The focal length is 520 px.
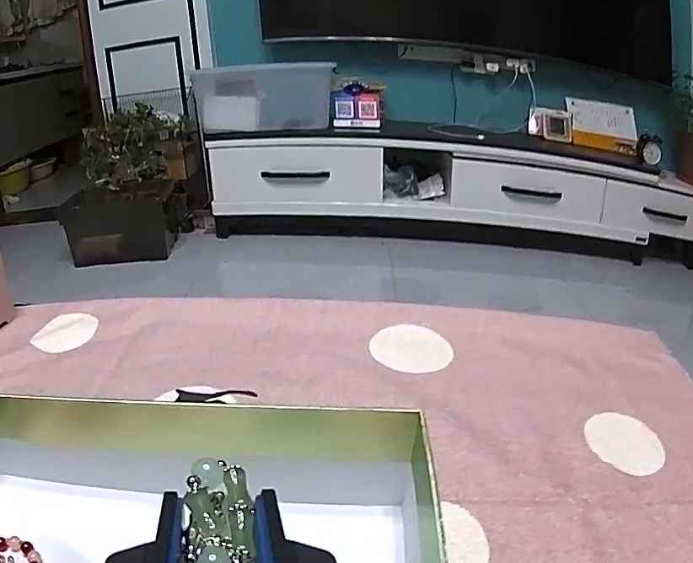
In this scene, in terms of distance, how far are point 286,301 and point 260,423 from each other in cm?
25.2

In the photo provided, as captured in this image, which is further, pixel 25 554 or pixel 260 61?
pixel 260 61

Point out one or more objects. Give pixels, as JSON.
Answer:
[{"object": "pale green bead bracelet", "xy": [217, 528]}]

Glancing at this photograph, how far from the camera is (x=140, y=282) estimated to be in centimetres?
157.3

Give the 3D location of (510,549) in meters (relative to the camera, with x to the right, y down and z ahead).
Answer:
(0.101, 0.144, 0.257)

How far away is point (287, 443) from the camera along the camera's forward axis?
260 mm

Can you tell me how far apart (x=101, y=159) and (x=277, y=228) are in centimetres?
72.8

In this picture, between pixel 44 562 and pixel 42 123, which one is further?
pixel 42 123

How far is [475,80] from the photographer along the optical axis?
1.915 m

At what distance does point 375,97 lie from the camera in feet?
5.814

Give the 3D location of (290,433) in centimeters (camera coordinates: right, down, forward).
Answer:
(-2.8, 7.8, 25.7)

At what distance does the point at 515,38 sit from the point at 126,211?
1.585 metres

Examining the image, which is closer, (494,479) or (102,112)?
(494,479)

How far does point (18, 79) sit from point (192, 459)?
3381 millimetres

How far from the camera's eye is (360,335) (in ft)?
1.511

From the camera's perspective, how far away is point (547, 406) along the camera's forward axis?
1.243 ft

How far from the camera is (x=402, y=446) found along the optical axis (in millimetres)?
262

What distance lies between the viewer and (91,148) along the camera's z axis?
70.04 inches
